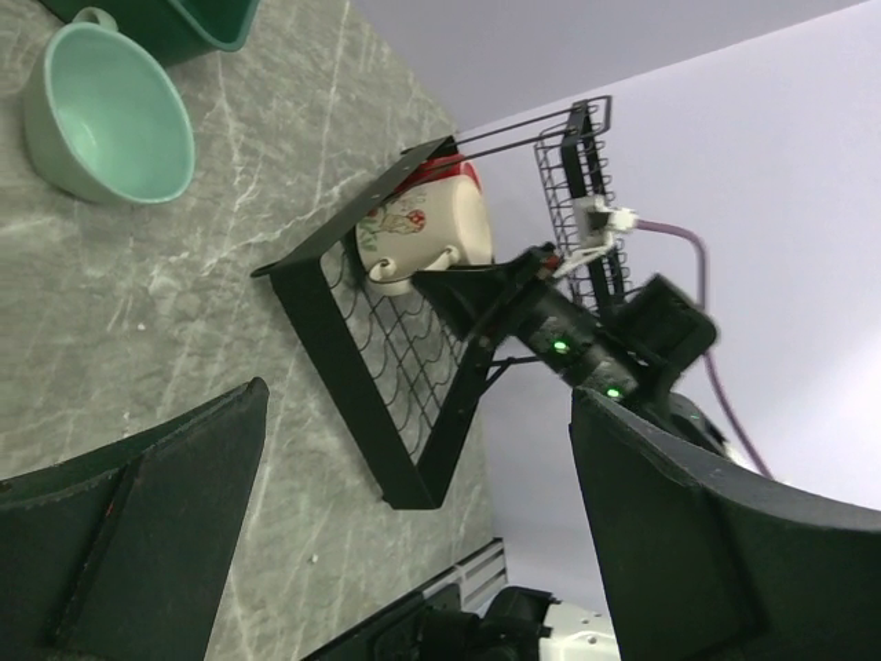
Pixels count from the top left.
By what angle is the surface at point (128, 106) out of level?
70 degrees
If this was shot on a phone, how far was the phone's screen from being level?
65 degrees
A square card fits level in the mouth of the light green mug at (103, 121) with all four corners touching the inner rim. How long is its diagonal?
8.2 centimeters
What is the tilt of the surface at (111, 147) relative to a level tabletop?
61 degrees
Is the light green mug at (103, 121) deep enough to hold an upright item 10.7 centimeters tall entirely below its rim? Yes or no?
no
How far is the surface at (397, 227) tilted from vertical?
1 degree
